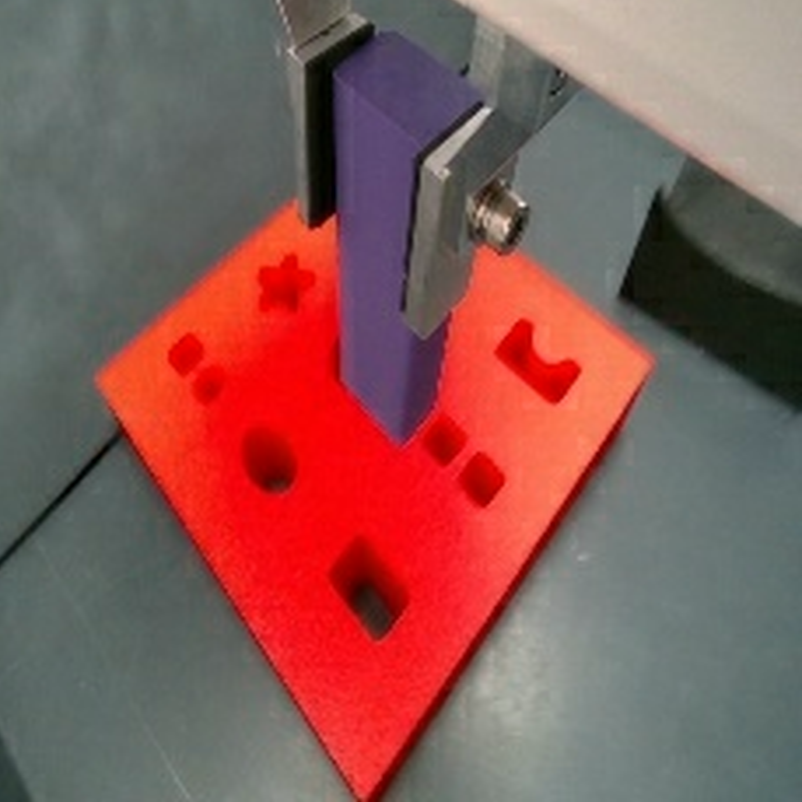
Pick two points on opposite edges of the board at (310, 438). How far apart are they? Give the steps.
True size ≈ 23.6 cm
Edges: (151, 329), (518, 580)
Apparent size = sqrt((518 - 151)^2 + (580 - 329)^2) = 445 px
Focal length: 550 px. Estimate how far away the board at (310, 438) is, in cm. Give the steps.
Depth = focal length * true size / apparent size = 550 * 23.6 / 445 = 29.2 cm
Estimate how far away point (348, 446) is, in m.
0.294
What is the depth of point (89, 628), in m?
0.310
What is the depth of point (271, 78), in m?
0.420
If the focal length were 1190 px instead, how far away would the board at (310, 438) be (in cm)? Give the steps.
Depth = focal length * true size / apparent size = 1190 * 23.6 / 445 = 63.1 cm
